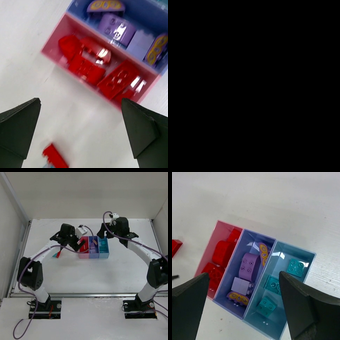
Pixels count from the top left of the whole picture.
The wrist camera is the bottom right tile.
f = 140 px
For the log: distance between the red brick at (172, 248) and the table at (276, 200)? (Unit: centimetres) approximately 32.9cm
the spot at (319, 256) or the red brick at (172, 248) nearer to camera the spot at (319, 256)
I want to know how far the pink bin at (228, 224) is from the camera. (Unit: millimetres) approximately 308mm
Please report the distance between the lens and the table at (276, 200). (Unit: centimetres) approximately 35.8cm
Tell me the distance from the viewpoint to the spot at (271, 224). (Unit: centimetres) approximately 35.0cm
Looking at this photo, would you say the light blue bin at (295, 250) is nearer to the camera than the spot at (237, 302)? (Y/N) Y
